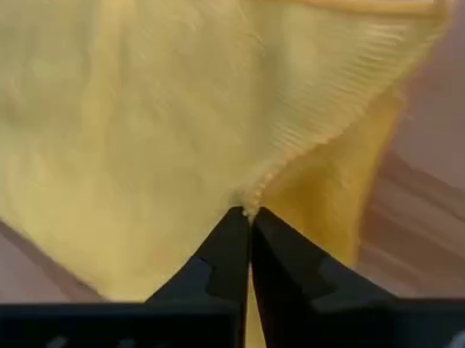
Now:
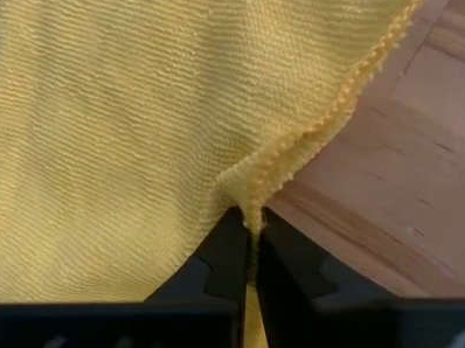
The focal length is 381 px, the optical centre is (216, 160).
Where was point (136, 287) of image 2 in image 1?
hidden
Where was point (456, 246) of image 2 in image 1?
out of view
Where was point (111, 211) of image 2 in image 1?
hidden
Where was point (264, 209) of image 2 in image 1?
on the gripper
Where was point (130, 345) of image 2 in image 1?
on the gripper
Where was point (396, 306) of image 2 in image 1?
on the gripper
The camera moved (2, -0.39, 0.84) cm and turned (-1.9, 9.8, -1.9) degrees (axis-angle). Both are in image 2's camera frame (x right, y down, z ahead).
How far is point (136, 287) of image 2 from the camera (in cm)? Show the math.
In image 1: hidden, so can't triangulate
Estimated depth ≈ 13.5 cm
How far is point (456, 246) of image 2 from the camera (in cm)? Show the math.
In image 1: out of view, so can't triangulate
Estimated depth ≈ 10.8 cm
